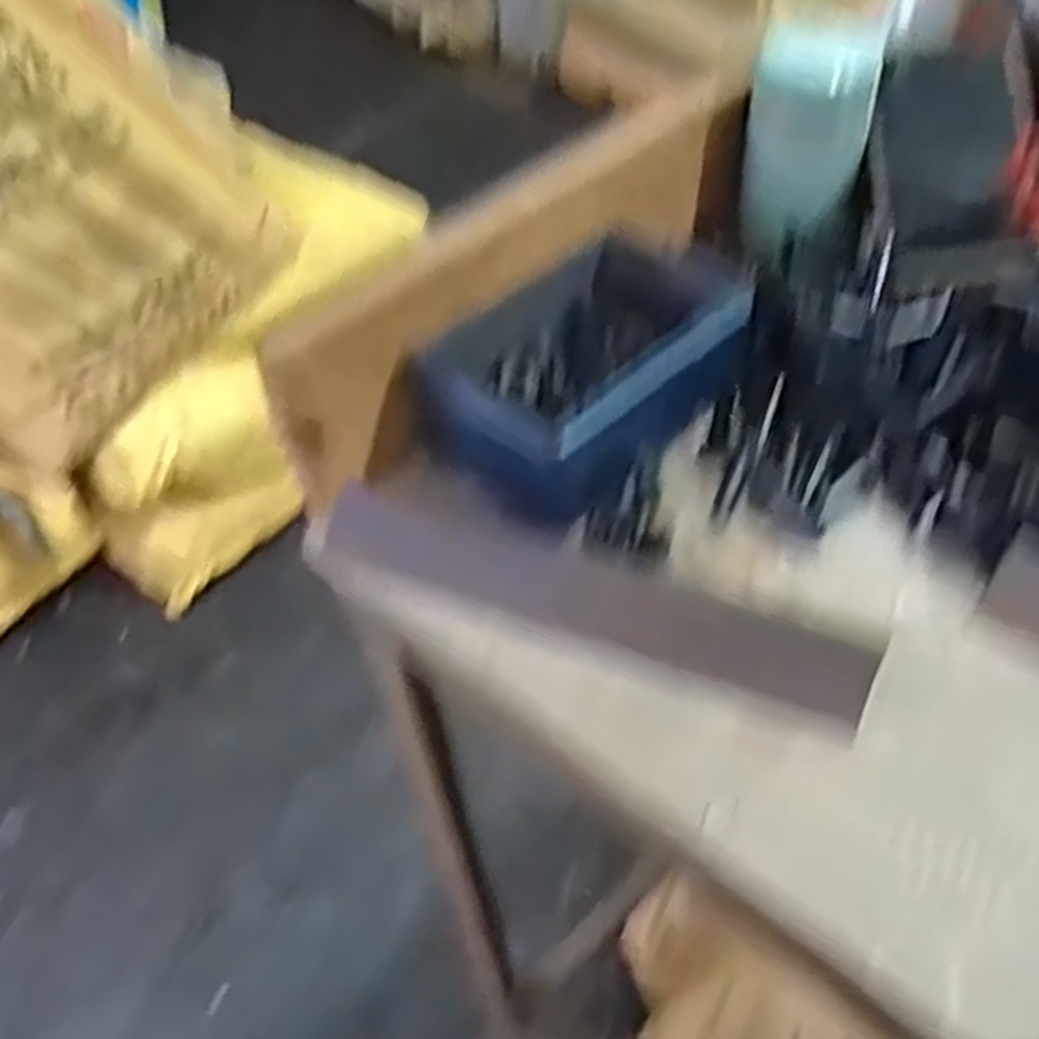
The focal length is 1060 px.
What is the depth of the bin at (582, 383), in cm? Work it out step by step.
Edges: (455, 468), (729, 263)
Actual size ≈ 16.6 cm
Size in the image = √((729 - 455)² + (468 - 263)²) = 342 px
Depth = focal length × actual size / size in the image = 1060 × 16.6 / 342 = 51.5 cm
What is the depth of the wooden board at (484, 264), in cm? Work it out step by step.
Edges: (282, 436), (743, 89)
Actual size ≈ 29.1 cm
Size in the image = √((743 - 282)² + (436 - 89)²) = 577 px
Depth = focal length × actual size / size in the image = 1060 × 29.1 / 577 = 53.5 cm
